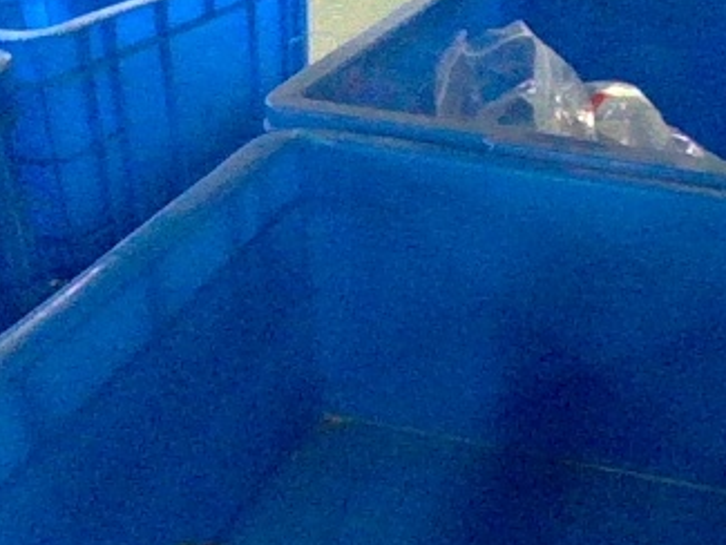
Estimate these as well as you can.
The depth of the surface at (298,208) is 43.6cm.
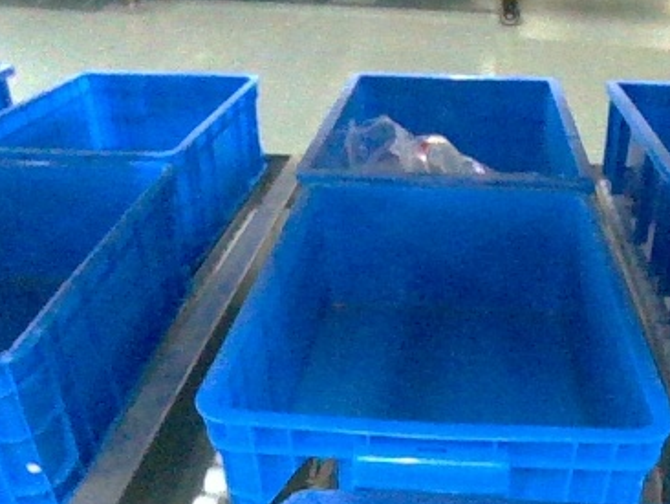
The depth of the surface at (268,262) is 66.8cm.
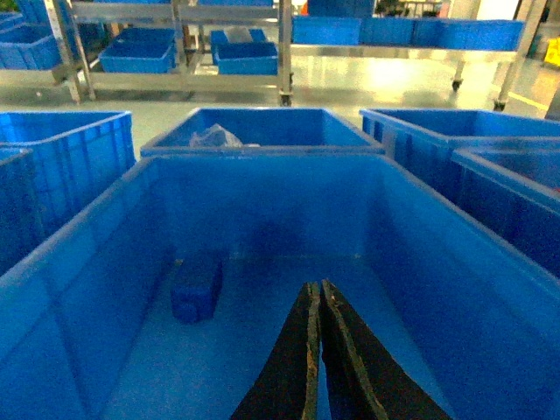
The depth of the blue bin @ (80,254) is 26.2cm.
